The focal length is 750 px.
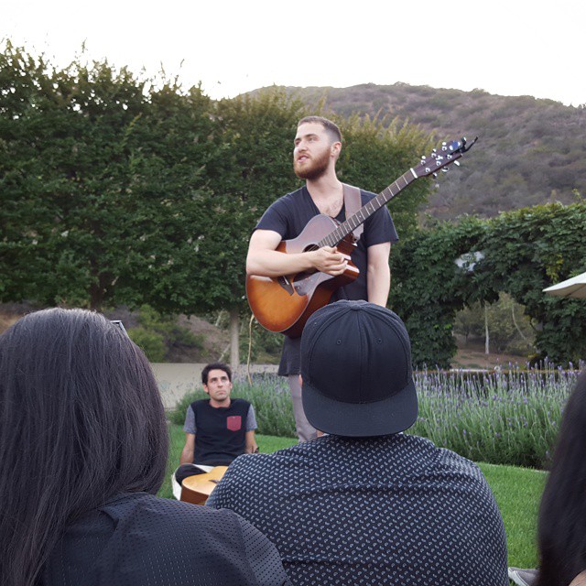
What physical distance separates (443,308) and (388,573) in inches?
577

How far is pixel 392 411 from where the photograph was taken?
187 centimetres

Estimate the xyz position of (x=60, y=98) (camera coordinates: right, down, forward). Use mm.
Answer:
(-4753, -3984, 15445)

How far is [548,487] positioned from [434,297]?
14.9m

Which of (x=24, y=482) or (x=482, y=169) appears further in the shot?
(x=482, y=169)

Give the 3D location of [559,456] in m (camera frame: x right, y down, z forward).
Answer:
(0.46, 0.28, 1.30)

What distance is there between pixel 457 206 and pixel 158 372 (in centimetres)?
3961

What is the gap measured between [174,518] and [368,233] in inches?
110

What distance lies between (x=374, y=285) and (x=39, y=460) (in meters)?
2.74

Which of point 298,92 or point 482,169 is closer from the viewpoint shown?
point 298,92

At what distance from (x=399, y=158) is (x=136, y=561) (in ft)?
61.1

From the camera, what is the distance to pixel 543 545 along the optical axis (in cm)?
132

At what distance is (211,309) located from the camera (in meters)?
17.5

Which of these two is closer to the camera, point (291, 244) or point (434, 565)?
point (434, 565)

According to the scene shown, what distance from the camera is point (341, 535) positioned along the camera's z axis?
1710 mm

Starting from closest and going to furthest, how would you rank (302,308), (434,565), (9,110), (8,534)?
(8,534), (434,565), (302,308), (9,110)

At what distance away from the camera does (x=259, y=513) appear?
5.77 feet

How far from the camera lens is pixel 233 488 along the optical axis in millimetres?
1832

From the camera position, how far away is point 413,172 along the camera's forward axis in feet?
13.5

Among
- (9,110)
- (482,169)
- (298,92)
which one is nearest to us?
(9,110)

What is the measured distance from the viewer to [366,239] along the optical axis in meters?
3.86

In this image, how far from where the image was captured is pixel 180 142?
16656 millimetres

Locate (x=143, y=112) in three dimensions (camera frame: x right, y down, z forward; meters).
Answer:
(-3.27, -3.95, 16.47)
